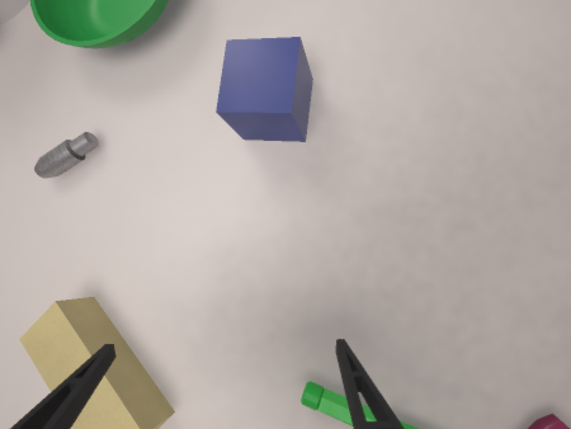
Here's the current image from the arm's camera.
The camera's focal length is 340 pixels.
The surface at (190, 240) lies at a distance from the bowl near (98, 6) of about 17.0 centimeters.
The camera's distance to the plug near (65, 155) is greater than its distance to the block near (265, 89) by 5.1 centimeters.
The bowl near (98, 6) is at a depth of 22.5 centimeters.
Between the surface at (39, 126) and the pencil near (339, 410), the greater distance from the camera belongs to the surface at (39, 126).
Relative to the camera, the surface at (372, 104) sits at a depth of 17.6 centimeters.
